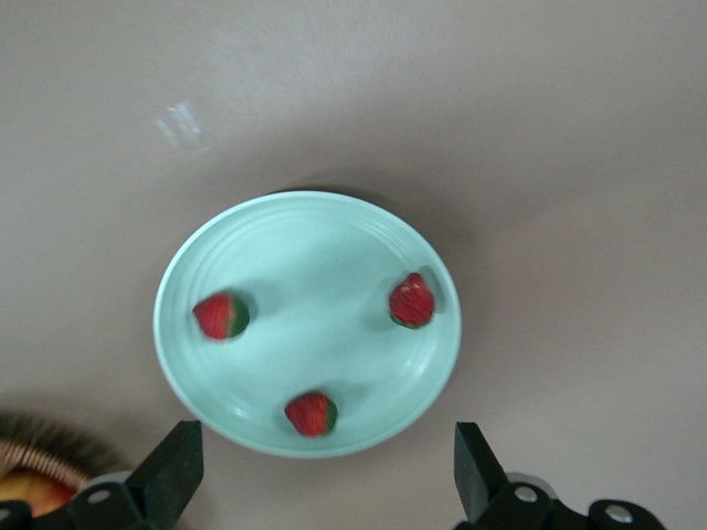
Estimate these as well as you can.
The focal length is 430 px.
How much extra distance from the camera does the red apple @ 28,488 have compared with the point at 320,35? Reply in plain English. The red apple @ 28,488 sits 0.059 m further back.
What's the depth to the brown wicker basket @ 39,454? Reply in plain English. Its depth is about 0.293 m.
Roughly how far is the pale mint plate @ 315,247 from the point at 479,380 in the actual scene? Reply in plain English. 0.167 m or so.
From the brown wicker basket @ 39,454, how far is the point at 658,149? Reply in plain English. It comes to 0.463 m.
